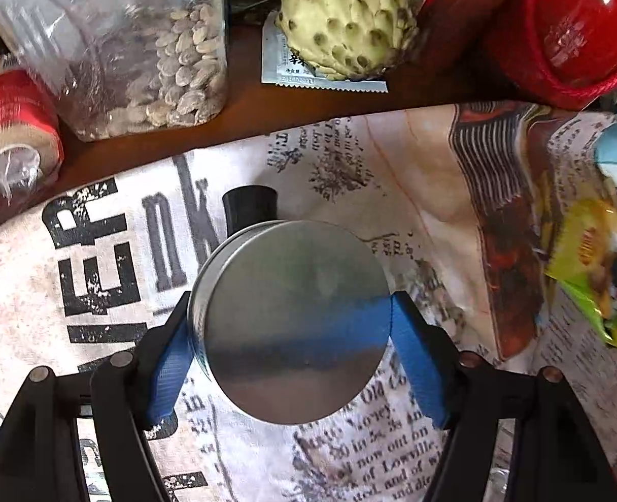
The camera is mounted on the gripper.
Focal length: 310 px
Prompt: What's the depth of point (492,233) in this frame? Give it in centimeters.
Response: Its depth is about 14.9 cm.

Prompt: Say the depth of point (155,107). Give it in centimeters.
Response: Depth: 11.8 cm.

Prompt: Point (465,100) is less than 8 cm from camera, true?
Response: Nope

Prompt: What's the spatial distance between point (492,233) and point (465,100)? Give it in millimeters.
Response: Around 89 mm, point to point.

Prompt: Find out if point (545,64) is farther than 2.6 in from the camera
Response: Yep

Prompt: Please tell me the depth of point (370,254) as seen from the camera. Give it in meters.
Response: Its depth is about 0.106 m.

